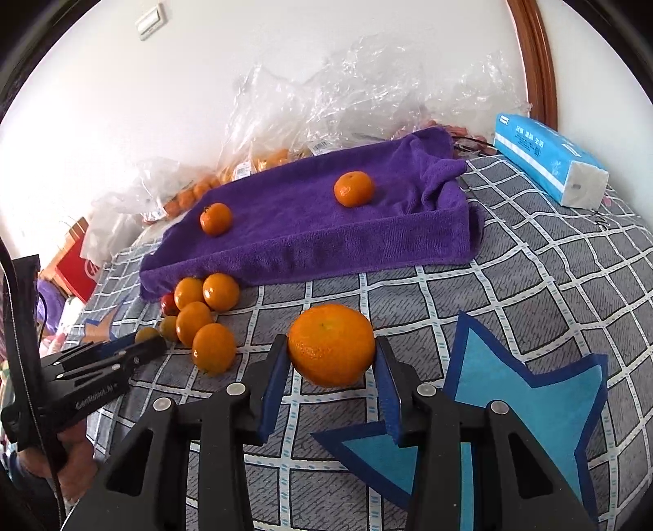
<question>Find the depth of point x=513, y=267. Roughly is fine.</question>
<answer>0.14m</answer>
<question>Less than 0.04m from the camera: is that where the large mandarin seen at x=332, y=345 is?</question>
<answer>no</answer>
<question>Which sits closer to the camera, point x=375, y=326 or point x=339, y=121, in this frame?</question>
<answer>point x=375, y=326</answer>
<question>Along the viewing direction, how far away is point x=475, y=417? Roughly is fine.</question>
<answer>0.06m</answer>
<question>Measure how far point x=142, y=302 and the large mandarin seen at x=332, y=345 are from each other. Roughly is fine.</question>
<answer>0.27m</answer>
<question>Let me know the depth of point x=142, y=302. Roughly is fine.</question>
<answer>0.24m</answer>
<question>Q: distance between point x=370, y=358 and point x=513, y=267? Roughly is fine.</question>
<answer>0.12m</answer>
